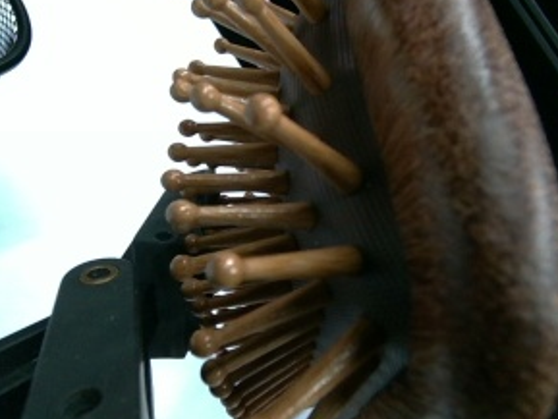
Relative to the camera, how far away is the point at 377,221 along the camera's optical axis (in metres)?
0.07

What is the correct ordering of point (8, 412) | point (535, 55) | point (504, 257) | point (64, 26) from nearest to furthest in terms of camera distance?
1. point (504, 257)
2. point (8, 412)
3. point (64, 26)
4. point (535, 55)

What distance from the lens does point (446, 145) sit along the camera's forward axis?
49 mm

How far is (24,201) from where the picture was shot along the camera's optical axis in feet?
0.81

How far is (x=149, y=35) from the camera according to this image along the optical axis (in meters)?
0.43

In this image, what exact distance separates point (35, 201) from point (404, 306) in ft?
0.83

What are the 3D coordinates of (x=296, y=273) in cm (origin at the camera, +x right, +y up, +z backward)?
(0.3, -1.0, -6.6)

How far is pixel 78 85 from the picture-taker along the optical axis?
0.32 meters

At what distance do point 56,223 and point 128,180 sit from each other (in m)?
0.07

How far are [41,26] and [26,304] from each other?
0.22m

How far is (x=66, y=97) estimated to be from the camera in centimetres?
30.9

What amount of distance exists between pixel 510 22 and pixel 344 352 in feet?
4.24

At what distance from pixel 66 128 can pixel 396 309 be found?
296mm

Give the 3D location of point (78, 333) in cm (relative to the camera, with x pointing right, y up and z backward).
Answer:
(-3.1, -1.9, -6.5)

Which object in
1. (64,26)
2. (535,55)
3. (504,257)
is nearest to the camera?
(504,257)

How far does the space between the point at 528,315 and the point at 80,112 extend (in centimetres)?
32.9

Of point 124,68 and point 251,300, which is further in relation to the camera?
point 124,68

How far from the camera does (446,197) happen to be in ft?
0.16

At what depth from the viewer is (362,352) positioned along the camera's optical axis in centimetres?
6.5

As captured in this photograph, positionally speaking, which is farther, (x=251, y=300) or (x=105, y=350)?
(x=251, y=300)

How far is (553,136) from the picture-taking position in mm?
1150

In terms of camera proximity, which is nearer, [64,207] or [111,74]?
[64,207]

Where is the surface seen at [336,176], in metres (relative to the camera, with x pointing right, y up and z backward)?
(0.009, 0.005, -0.068)
